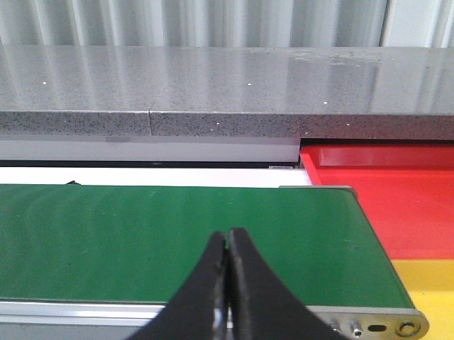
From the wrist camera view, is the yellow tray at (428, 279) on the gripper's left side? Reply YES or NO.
NO
